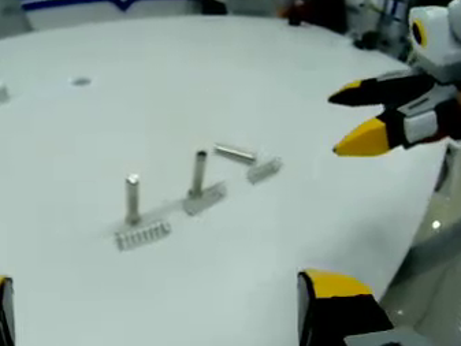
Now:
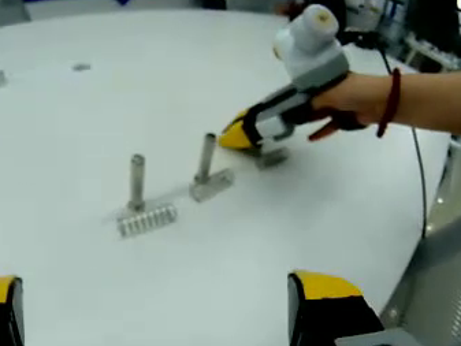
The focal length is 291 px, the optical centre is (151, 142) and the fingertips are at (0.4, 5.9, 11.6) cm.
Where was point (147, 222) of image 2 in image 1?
[142, 236]
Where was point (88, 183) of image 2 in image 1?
[87, 200]
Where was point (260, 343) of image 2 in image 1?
out of view
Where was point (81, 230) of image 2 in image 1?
[81, 244]
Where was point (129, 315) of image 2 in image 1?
[125, 322]
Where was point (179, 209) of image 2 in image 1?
[173, 223]
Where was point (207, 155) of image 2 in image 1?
[199, 171]
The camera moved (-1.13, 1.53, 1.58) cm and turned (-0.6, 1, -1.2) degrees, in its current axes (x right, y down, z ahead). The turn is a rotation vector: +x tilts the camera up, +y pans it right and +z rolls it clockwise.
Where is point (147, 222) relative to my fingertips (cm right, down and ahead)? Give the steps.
In image 1: (142, 236)
Lens distortion: too large to triangulate
Depth by eye: about 25.6 cm
Right of the camera: about -0.3 cm
Down from the camera: about 7.2 cm
Offset = (right, down, depth) - fingertips = (-0.3, 7.2, 25.6) - (0.4, 5.9, 11.6) = (-0.7, 1.3, 14.0) cm
Between the fingers? no
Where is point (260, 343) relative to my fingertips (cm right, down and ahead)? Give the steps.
In image 1: out of view, so can't triangulate
Depth by eye: about 16.2 cm
Right of the camera: about 7.9 cm
Down from the camera: about 14.5 cm
Offset = (right, down, depth) - fingertips = (7.9, 14.5, 16.2) - (0.4, 5.9, 11.6) = (7.5, 8.6, 4.6) cm
Between the fingers? no
